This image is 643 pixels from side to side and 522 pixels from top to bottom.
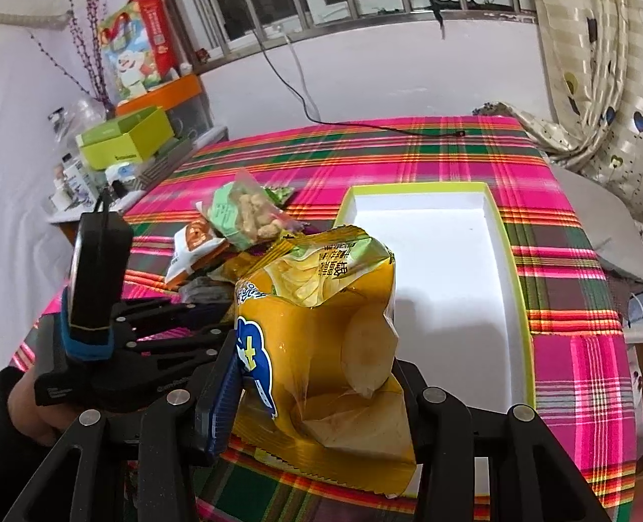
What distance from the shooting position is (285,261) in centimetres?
10.0

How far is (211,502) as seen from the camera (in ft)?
0.50

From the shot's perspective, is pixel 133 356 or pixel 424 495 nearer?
pixel 424 495

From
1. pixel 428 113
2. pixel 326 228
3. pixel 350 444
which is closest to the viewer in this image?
pixel 350 444

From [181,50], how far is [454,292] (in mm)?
1046

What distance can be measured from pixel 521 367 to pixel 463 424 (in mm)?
132

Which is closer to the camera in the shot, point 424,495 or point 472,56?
point 424,495

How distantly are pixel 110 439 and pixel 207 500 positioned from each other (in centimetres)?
15.2

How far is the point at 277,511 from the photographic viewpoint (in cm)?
14.5

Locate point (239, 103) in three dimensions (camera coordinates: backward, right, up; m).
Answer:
(-0.871, -0.254, 0.500)

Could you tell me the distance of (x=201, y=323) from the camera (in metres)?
0.23

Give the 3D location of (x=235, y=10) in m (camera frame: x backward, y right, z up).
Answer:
(-0.701, -0.252, 0.776)

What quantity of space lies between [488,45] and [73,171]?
1.12 meters

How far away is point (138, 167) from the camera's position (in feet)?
2.12

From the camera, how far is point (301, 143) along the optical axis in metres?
0.57

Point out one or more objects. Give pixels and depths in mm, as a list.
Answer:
- white box (451, 276): 248 mm
- puffy yellow chip bag (330, 347): 80 mm

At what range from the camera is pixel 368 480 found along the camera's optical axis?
0.249ft

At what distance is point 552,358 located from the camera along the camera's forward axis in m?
0.17
